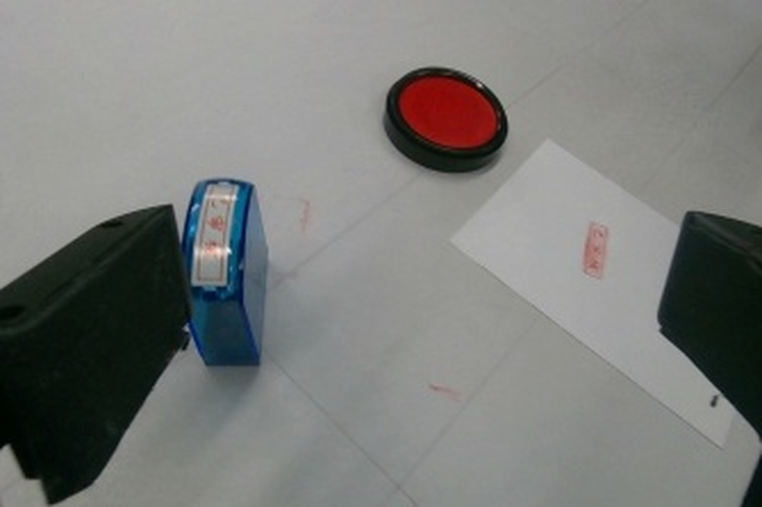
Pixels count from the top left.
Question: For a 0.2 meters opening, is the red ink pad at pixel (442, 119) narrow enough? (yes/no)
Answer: yes

